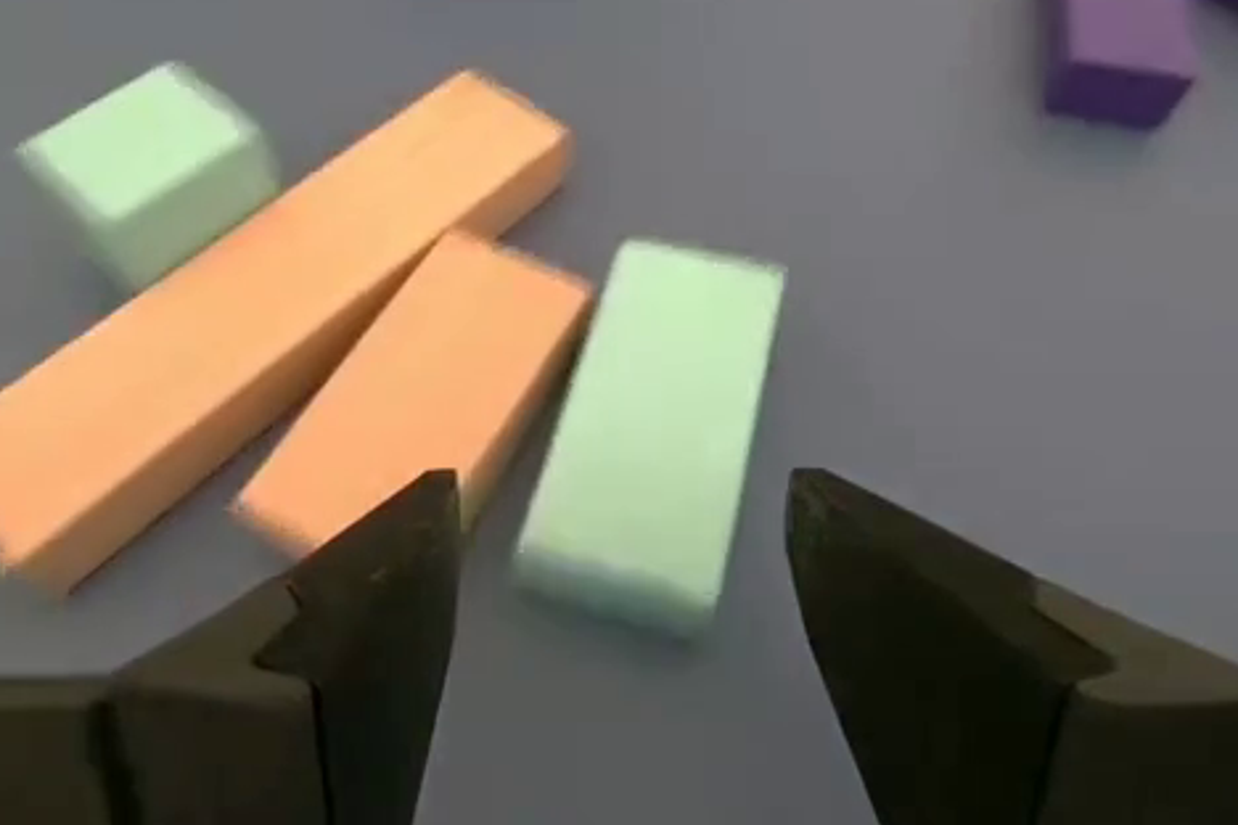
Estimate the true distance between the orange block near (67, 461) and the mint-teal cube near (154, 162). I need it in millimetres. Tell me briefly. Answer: Roughly 52 millimetres in a straight line.
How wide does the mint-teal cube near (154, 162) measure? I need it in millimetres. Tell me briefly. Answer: Maybe 34 millimetres.
